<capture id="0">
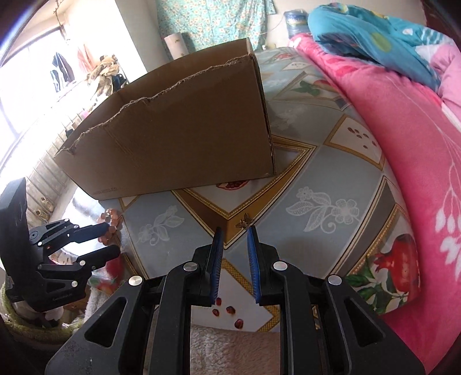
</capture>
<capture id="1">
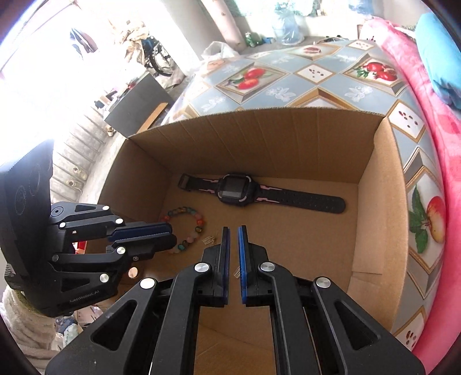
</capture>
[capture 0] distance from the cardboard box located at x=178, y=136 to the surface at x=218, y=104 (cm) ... 4.8
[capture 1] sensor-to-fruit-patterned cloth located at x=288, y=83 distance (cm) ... 31.5
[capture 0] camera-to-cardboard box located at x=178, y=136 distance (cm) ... 14.7
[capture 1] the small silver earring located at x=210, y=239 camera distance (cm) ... 24.6
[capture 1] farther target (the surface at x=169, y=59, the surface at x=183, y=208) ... surface at x=169, y=59
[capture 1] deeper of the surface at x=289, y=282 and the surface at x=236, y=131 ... surface at x=236, y=131
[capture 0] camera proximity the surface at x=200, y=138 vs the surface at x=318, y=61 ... surface at x=200, y=138
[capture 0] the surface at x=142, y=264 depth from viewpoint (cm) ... 16.7
